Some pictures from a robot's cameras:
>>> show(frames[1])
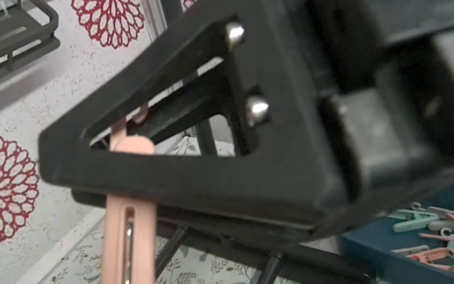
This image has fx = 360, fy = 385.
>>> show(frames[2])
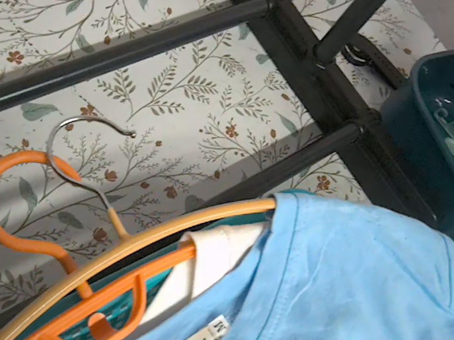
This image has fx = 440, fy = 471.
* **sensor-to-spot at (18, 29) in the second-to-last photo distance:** 18.9 inches
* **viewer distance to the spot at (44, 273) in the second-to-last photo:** 23.7 inches
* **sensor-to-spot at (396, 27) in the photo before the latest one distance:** 3.0 inches
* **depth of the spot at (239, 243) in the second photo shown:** 10.2 inches
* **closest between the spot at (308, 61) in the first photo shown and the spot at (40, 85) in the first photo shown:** the spot at (308, 61) in the first photo shown
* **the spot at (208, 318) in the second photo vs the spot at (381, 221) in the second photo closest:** the spot at (208, 318) in the second photo
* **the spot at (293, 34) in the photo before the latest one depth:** 3.4 inches
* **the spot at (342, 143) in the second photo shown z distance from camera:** 18.2 inches
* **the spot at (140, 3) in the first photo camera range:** 29.0 inches
